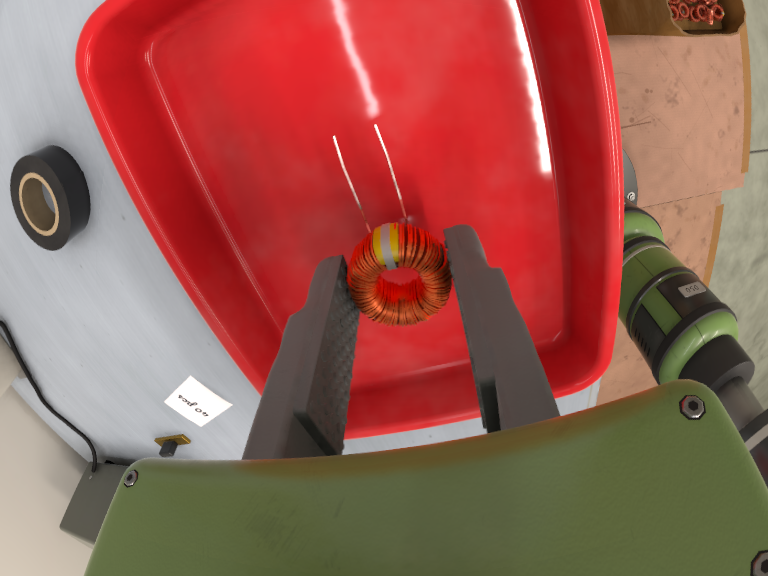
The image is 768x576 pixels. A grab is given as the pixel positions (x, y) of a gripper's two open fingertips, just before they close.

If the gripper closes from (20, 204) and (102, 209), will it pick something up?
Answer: Yes

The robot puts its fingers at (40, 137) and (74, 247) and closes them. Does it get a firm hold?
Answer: Yes

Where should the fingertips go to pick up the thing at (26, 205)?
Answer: [[31, 135], [80, 253]]

